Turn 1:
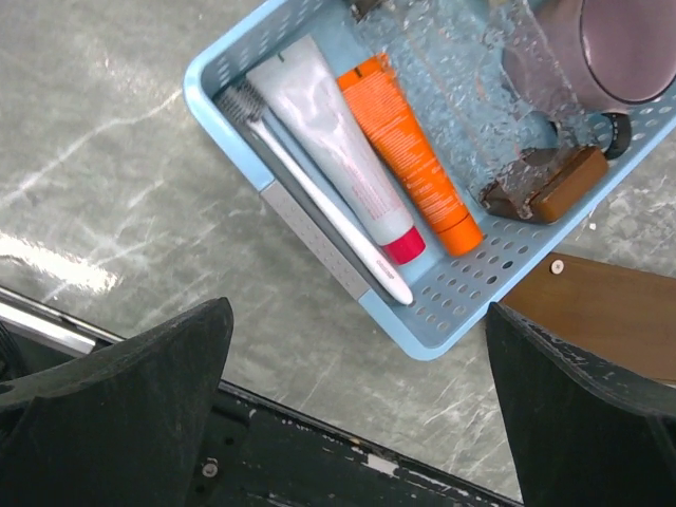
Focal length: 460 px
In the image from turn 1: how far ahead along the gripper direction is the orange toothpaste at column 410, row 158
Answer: Approx. 0.168 m
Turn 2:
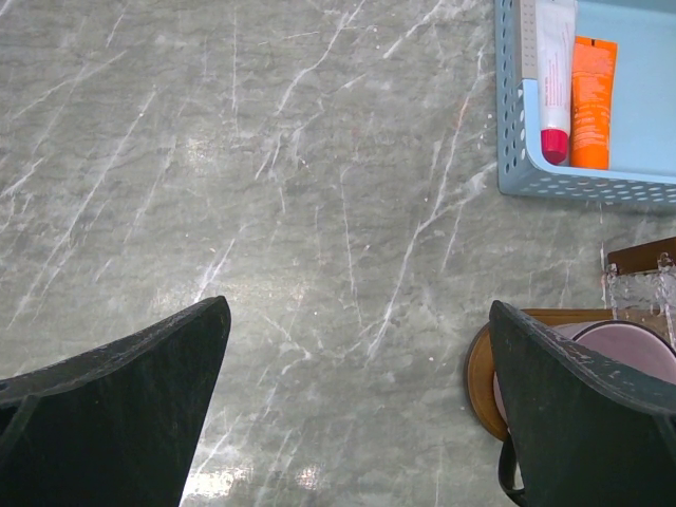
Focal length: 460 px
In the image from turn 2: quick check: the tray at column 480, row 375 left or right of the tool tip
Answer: Right
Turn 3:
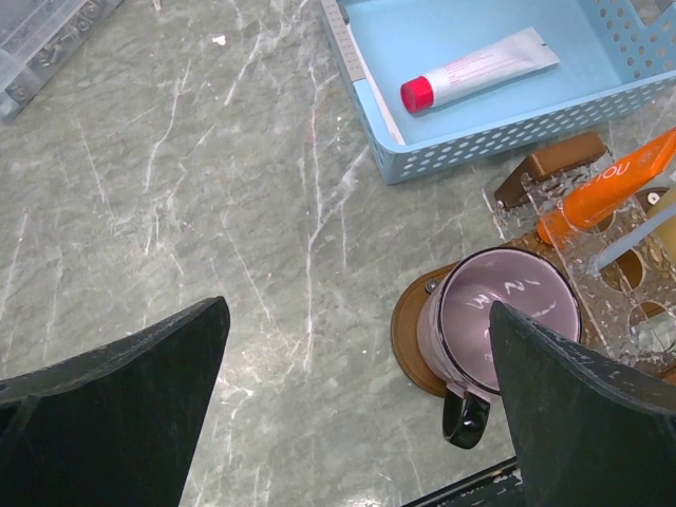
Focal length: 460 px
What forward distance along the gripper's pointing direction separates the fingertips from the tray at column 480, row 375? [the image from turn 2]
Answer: Approx. 0.061 m
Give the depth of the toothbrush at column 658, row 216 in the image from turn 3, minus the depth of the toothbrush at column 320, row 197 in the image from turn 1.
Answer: -0.059 m
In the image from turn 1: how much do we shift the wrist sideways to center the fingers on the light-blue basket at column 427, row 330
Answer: 0.039 m right
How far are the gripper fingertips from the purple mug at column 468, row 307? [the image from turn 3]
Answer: Approx. 0.211 m
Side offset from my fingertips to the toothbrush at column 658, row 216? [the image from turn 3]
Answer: 0.159 m right
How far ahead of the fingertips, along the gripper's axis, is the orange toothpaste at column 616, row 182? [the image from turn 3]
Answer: Approx. 0.129 m
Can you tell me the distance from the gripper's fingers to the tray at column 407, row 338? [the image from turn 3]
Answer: Approx. 0.203 m
